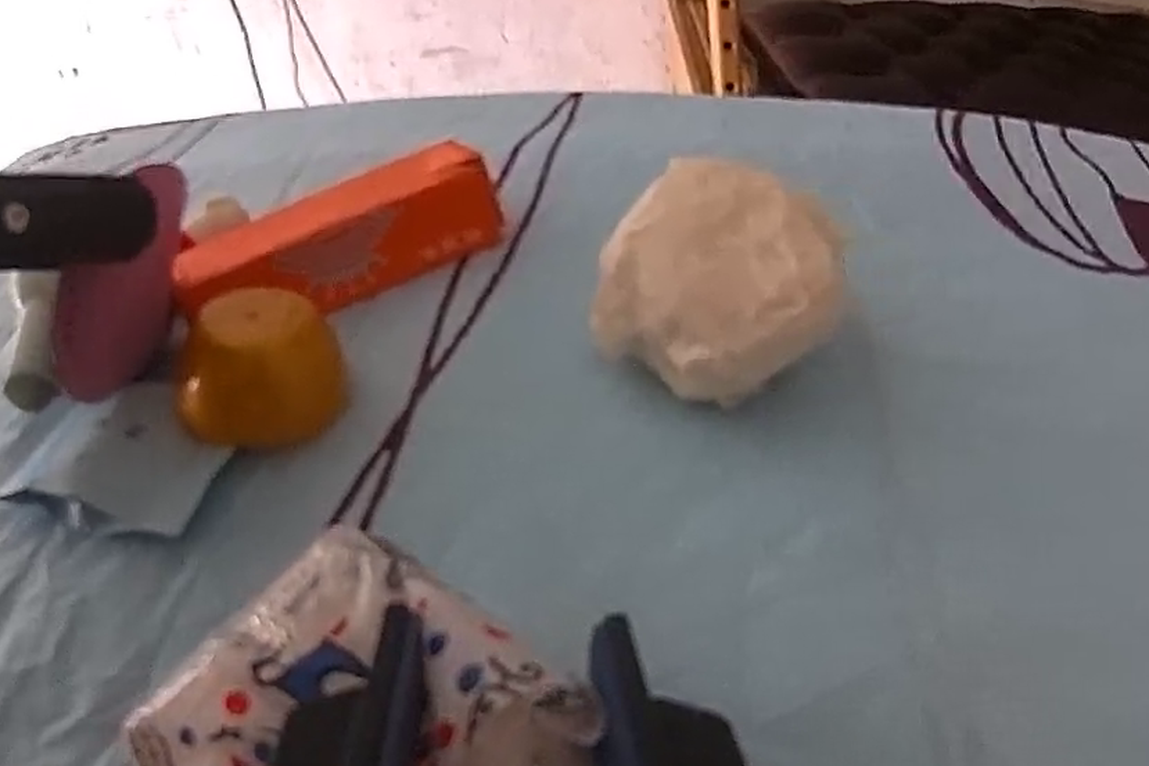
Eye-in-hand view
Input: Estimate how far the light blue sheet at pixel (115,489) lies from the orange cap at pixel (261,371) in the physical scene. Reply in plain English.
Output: 4.4 centimetres
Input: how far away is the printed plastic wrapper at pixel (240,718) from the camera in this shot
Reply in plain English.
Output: It's roughly 11.7 centimetres from the lens.
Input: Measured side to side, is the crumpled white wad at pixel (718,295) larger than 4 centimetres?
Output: Yep.
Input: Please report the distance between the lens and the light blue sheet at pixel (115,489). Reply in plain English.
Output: About 18.1 centimetres from the camera.
